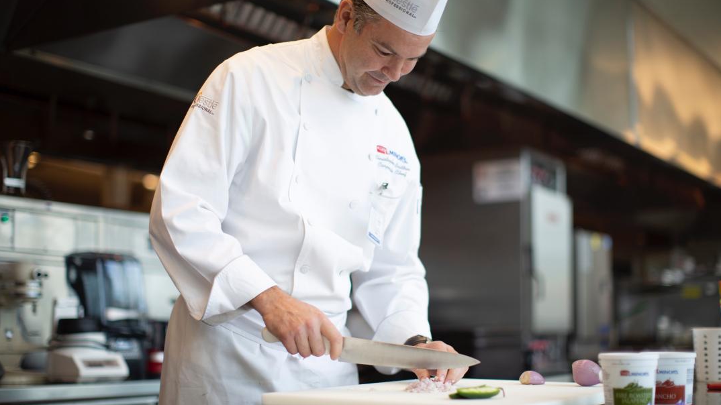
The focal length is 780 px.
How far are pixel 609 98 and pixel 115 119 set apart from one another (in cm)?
255

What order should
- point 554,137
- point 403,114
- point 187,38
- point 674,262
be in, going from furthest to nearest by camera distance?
point 674,262 > point 554,137 > point 403,114 > point 187,38

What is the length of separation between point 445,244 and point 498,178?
528mm

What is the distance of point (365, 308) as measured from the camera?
185 centimetres

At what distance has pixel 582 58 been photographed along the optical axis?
388 centimetres

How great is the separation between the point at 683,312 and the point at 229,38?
356 cm

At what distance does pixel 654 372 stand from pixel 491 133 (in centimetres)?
359

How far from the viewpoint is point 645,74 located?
4.48 m

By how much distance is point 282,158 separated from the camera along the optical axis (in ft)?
5.08

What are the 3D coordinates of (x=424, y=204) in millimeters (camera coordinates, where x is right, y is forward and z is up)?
(395, 4832, -10)

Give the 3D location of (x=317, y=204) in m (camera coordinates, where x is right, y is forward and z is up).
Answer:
(-0.09, 1.61, 0.00)

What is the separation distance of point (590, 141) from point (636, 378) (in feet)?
11.8

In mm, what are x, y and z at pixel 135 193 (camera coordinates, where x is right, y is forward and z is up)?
(-1280, 4473, 52)

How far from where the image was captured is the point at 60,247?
10.6 feet

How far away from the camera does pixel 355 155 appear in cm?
168

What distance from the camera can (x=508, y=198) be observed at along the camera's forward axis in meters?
4.47

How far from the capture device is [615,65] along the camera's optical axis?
4.20 metres

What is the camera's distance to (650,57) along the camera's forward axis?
452 centimetres

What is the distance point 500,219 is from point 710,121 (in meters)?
1.90

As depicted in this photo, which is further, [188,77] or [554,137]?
[554,137]

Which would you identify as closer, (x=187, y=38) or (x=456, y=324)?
(x=187, y=38)

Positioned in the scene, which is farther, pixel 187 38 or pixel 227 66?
pixel 187 38

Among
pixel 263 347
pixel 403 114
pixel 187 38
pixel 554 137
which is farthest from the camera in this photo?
pixel 554 137
